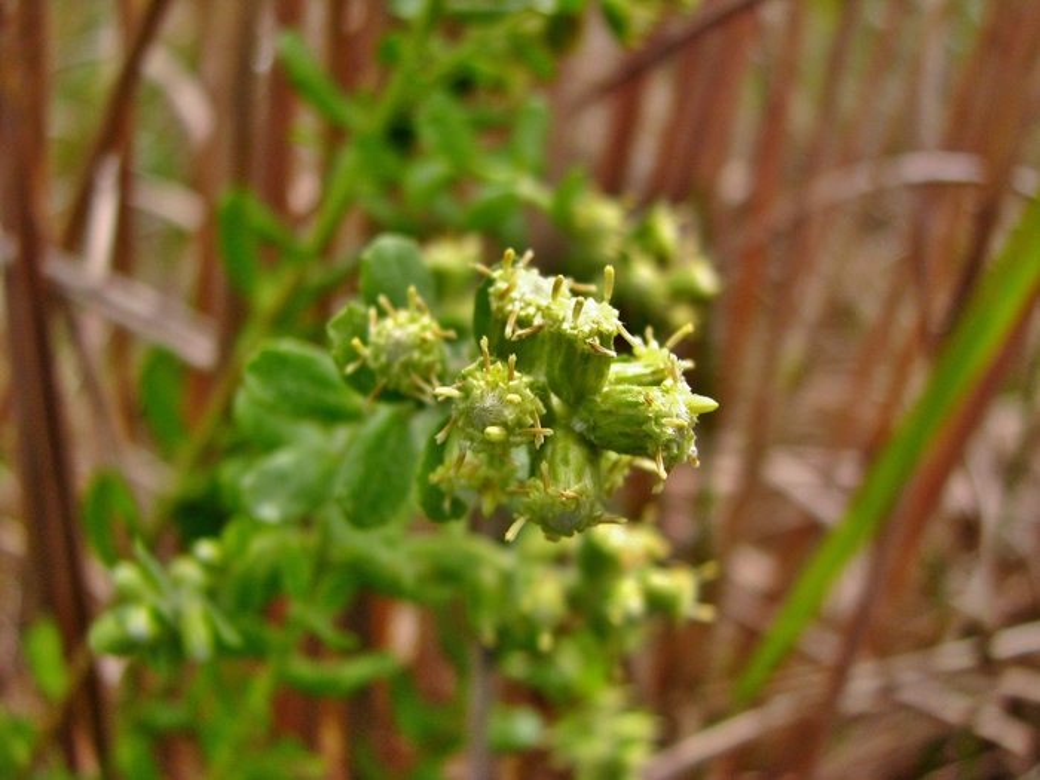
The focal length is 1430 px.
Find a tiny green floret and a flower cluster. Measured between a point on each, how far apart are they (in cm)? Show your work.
Tiny green floret: at (403, 348), depth ≈ 6.8 cm
Flower cluster: at (562, 403), depth ≈ 6.8 cm
Difference in the image plane ≈ 0.8 cm
Depth difference = 6.8 − 6.8 = 0.0 cm
Distance = √(difference in the image plane² + depth difference²) = √(0.8² + 0.0²) = 0.8 cm
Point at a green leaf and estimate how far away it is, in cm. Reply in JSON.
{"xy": [379, 470], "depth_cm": 7.0}
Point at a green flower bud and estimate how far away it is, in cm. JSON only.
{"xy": [645, 422], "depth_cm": 6.4}
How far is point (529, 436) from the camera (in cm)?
6.4
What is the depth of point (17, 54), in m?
0.092
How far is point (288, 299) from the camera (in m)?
0.090
